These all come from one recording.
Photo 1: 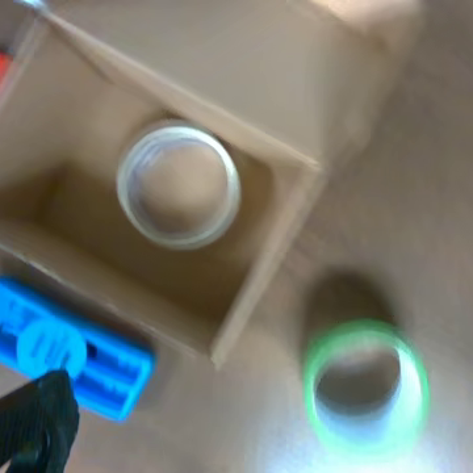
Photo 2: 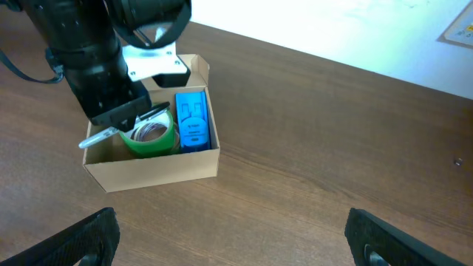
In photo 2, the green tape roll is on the left.
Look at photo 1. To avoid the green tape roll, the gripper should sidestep left.
